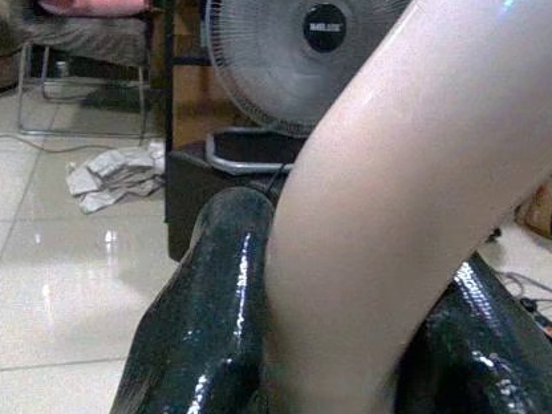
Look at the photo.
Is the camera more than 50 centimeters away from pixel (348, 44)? yep
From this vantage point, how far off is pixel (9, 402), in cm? Pixel (9, 402) sits about 95.5 centimeters away.
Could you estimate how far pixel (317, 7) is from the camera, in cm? Roughly 102.0 centimeters.
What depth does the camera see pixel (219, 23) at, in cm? It's 97.5 centimeters away.
